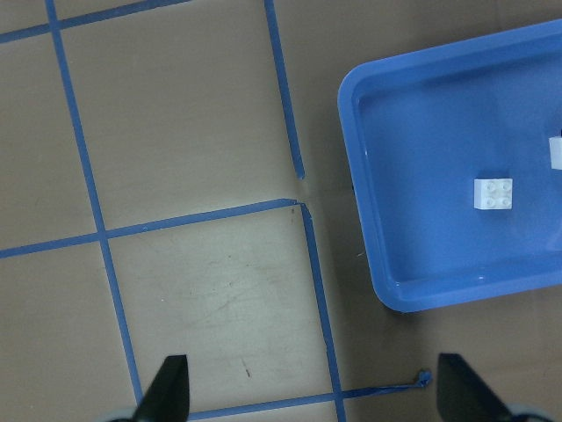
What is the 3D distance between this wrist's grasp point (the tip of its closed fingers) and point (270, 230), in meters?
0.311

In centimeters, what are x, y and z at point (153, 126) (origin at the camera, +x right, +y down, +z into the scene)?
(-14.7, -9.8, 46.2)

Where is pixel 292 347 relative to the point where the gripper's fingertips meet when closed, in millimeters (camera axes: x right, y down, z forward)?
(-1, 102, 322)

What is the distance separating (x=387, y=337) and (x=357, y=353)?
0.132 ft

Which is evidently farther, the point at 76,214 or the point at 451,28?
the point at 76,214

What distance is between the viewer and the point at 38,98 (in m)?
0.465

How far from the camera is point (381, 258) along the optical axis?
43.4 centimetres

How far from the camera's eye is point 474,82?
1.435ft

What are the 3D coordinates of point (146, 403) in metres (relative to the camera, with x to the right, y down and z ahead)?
(-0.038, 0.053, 0.112)

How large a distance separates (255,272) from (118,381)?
0.721ft

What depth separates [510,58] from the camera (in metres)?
0.431

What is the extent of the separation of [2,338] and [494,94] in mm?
643

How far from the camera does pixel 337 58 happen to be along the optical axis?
1.454 feet

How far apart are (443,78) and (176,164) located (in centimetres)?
30.9

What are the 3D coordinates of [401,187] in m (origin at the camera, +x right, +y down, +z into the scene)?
(0.132, -0.028, 0.455)

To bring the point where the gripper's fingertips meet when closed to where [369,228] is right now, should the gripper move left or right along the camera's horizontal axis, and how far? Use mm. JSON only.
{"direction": "right", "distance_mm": 78}

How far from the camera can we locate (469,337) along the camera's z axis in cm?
46.9

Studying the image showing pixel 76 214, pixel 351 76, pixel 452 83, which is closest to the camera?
pixel 351 76

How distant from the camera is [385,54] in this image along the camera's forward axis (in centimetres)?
44.0

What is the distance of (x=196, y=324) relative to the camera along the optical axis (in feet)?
1.592

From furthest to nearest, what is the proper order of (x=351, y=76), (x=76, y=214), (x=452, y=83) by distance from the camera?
(x=76, y=214)
(x=452, y=83)
(x=351, y=76)

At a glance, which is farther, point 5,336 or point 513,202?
point 5,336

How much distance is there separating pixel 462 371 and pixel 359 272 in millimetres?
340

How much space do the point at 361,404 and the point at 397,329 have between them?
10.3 cm

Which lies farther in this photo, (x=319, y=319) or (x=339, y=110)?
(x=319, y=319)

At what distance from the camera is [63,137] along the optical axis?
1.536 ft

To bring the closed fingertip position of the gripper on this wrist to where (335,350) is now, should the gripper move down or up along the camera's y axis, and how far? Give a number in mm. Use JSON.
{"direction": "down", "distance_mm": 104}
